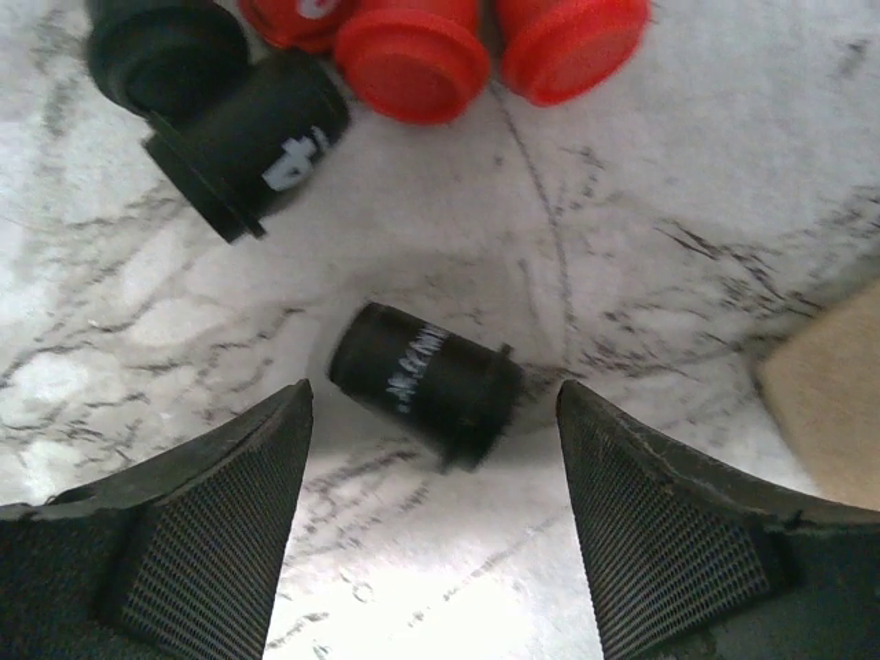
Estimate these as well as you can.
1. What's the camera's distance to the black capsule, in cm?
12.7
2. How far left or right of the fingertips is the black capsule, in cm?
0.2 to the right
